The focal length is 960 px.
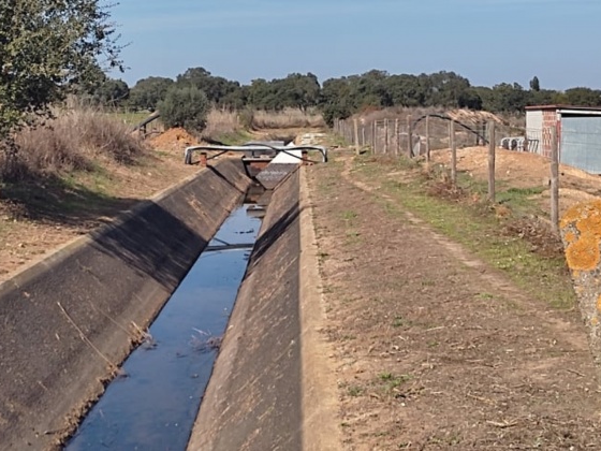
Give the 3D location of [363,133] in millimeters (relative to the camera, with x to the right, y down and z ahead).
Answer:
(3317, -4850, 50604)

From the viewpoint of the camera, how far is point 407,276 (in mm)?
12325

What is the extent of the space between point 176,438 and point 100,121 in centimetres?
2284

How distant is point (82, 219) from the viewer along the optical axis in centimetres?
1970

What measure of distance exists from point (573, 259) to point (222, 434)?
5083 millimetres

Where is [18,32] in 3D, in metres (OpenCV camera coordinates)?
(-4.55, -3.11, 15.37)

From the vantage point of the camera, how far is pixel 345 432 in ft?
23.0

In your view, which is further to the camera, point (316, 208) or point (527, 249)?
point (316, 208)

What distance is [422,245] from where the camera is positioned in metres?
14.7

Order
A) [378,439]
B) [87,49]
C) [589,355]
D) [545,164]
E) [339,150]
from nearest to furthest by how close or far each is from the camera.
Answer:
[378,439], [589,355], [87,49], [545,164], [339,150]

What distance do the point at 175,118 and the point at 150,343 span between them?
41.1 meters

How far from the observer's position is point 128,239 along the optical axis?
19.6 metres

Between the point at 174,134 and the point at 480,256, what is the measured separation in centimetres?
3944

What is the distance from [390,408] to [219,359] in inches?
301

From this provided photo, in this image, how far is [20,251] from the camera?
586 inches

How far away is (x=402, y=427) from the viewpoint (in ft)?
22.2

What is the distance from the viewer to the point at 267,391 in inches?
391

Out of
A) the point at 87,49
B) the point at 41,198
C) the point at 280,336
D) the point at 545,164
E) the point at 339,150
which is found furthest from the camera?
the point at 339,150

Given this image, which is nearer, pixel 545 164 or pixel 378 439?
pixel 378 439

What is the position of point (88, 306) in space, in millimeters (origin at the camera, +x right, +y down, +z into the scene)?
(-3272, 1251, 14698)

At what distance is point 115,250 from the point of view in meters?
18.2

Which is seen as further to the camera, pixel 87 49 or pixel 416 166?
pixel 416 166

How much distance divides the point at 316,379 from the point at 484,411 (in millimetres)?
2029
